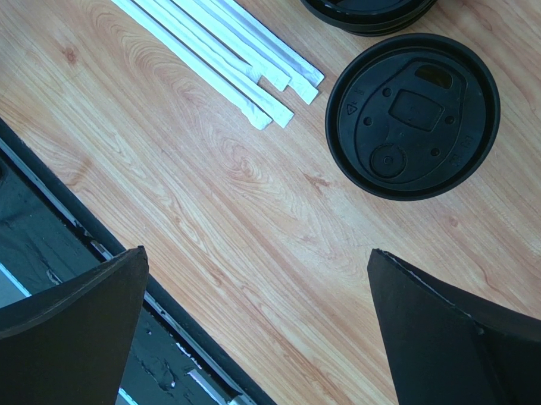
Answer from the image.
Input: teleop here, will the black plastic lid fit between the pads at 20 cm open? Answer yes or no.
Output: Yes.
